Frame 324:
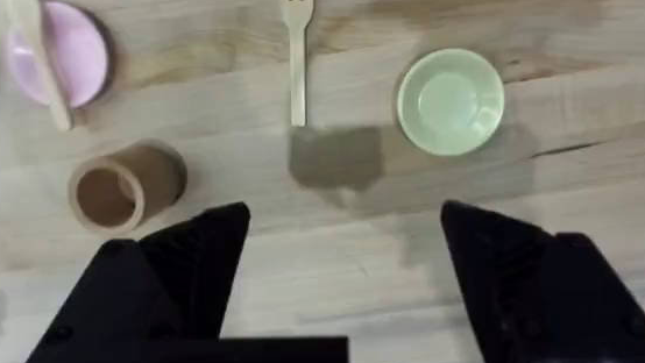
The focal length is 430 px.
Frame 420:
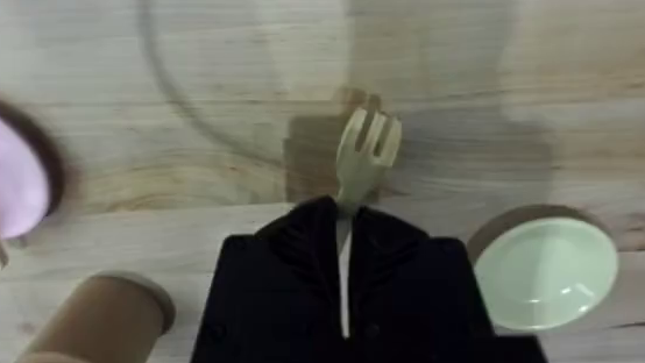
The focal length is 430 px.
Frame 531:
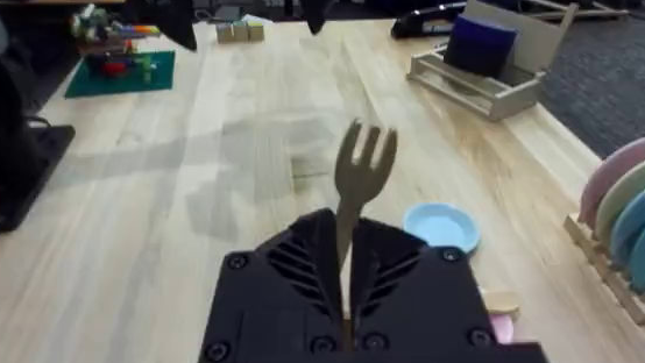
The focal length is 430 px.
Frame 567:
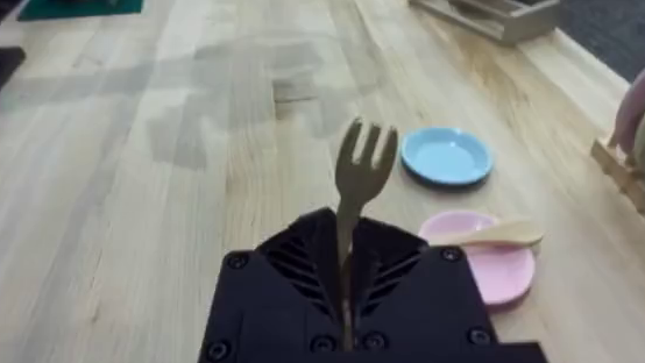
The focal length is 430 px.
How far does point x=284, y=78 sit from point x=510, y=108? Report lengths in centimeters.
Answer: Looks like 24.6 centimeters.
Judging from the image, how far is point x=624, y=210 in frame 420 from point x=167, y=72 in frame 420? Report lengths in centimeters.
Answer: approx 24.3 centimeters
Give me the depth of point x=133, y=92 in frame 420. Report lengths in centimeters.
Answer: Looks like 20.5 centimeters.
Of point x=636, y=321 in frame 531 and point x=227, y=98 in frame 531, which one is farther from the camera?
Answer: Point x=227, y=98 in frame 531 is more distant.
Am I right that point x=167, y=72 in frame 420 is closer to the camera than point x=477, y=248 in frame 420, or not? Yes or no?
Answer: yes
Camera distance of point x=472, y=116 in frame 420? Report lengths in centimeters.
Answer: 20.1 centimeters or so.
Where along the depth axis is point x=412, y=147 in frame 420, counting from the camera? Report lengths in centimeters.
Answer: Looks like 21.0 centimeters.
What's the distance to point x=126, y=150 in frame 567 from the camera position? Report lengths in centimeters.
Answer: The depth is 38.8 centimeters.
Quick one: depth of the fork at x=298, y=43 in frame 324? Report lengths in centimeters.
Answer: The camera is 32.2 centimeters from the fork at x=298, y=43 in frame 324.
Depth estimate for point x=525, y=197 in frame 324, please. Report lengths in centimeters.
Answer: 33.7 centimeters or so.
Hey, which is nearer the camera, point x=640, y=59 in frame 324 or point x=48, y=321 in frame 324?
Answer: Pretty sure it's point x=640, y=59 in frame 324.
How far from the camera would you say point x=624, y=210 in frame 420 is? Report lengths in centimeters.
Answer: Roughly 22.1 centimeters.
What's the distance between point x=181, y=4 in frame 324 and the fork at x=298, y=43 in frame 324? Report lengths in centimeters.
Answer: Estimated: 9.6 centimeters.
